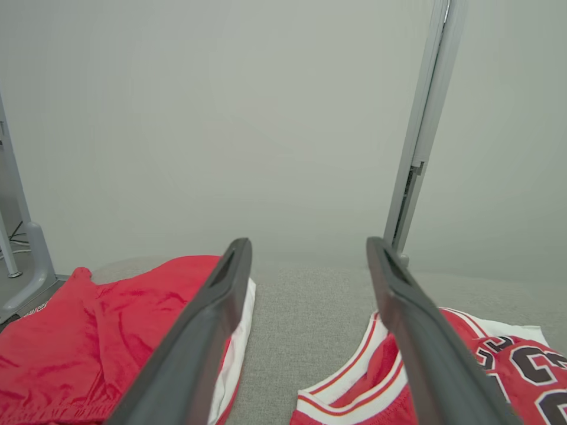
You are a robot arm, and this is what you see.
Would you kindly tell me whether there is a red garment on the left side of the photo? Yes, there is
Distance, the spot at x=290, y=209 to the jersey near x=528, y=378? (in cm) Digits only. 58.8
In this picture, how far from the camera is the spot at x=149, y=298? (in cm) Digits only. 34.8
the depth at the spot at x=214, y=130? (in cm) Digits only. 69.4
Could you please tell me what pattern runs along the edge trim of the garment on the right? Red and white stripes
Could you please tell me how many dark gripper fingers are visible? There are two gripper fingers visible.
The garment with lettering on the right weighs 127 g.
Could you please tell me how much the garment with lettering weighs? 127 g
